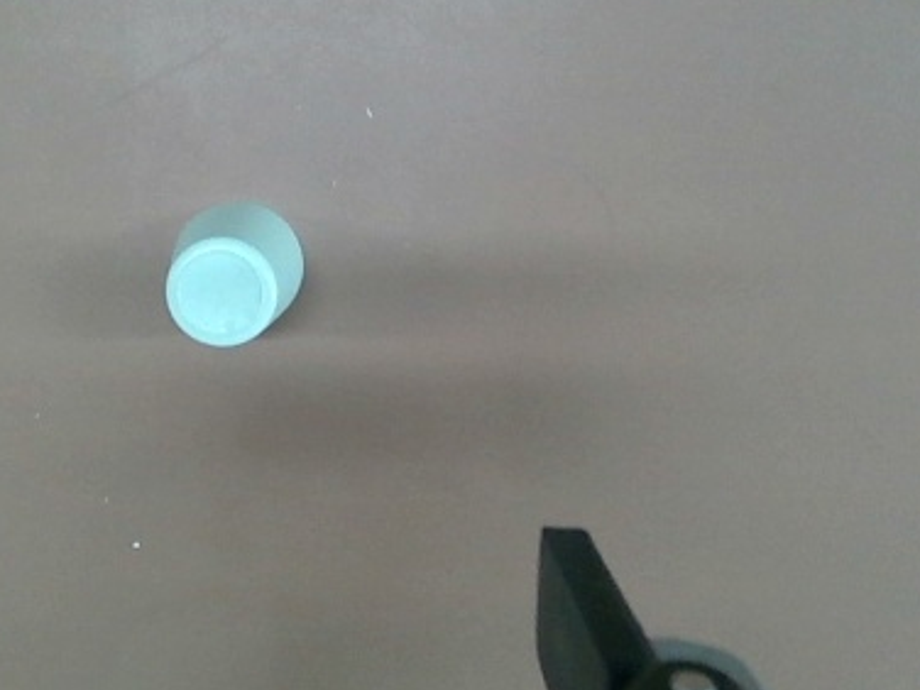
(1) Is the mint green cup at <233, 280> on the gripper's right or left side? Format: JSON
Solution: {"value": "left"}
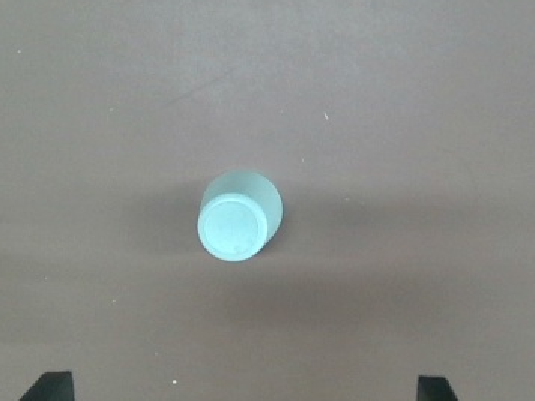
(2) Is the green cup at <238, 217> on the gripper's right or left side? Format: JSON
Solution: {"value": "left"}
